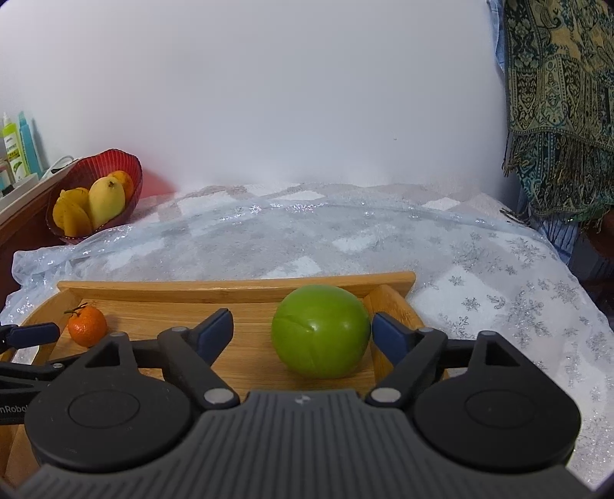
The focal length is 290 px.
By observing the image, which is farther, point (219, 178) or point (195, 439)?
point (219, 178)

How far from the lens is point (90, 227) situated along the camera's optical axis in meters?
0.384

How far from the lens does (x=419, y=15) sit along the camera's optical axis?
0.344 m

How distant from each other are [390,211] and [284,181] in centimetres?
24.4

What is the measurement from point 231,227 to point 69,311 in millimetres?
236

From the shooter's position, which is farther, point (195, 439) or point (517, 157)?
point (517, 157)

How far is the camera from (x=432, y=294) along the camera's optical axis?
23.8 centimetres

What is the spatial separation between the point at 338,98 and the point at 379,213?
0.231 metres

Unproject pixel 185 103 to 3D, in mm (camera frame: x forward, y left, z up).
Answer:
(468, 229, 273)

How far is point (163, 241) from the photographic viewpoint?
354 millimetres

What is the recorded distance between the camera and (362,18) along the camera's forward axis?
0.364 meters

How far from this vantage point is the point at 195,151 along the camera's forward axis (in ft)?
1.723

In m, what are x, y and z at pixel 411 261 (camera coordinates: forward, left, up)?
(0.282, -0.111, -0.016)

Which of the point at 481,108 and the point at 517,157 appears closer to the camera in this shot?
the point at 517,157

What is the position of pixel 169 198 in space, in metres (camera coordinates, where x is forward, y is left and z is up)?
(0.530, 0.273, 0.096)

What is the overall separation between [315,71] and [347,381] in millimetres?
467

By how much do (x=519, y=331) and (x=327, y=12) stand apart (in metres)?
0.519

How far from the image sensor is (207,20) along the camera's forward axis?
0.374 metres

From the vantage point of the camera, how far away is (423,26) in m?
0.356

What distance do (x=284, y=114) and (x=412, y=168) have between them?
0.856ft

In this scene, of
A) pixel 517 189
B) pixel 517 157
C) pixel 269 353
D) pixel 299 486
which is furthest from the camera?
pixel 517 189

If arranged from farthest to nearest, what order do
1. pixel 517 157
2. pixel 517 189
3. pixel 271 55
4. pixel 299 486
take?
pixel 517 189 → pixel 271 55 → pixel 517 157 → pixel 299 486

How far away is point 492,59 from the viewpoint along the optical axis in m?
0.364
